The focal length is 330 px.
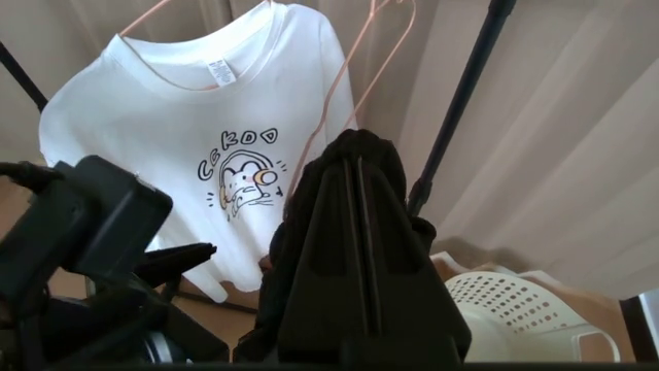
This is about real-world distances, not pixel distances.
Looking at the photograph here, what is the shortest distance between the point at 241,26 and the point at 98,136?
0.792 ft

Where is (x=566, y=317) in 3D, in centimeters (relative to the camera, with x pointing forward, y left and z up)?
(98.4, -69.4, -38.5)

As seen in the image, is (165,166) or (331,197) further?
(165,166)

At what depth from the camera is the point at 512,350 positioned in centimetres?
116.3

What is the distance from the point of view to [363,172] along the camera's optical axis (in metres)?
0.119

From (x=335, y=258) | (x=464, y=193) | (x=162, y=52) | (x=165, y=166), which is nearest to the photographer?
(x=335, y=258)

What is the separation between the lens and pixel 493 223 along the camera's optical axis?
1.082m

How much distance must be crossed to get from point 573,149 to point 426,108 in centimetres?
34.9

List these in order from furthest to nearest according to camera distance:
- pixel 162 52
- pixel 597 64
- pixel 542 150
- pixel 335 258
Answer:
pixel 542 150 > pixel 597 64 > pixel 162 52 > pixel 335 258

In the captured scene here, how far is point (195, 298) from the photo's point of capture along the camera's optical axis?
1265mm

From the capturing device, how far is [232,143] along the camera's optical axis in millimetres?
610

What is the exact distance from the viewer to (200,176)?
581 millimetres

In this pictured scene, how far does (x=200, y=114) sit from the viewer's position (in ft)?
1.682

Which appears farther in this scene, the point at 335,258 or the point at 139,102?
the point at 139,102

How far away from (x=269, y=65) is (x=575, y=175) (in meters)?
0.785

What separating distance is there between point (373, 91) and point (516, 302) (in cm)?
84.6

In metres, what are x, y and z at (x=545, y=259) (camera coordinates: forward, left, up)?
(1.190, -0.762, -0.257)

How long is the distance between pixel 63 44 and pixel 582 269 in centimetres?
175.0

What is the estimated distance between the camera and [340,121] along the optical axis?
70.1cm

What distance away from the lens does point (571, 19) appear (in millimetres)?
560

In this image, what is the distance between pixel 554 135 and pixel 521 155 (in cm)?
8.6

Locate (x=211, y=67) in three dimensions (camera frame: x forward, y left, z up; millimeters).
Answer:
(468, 165, 166)
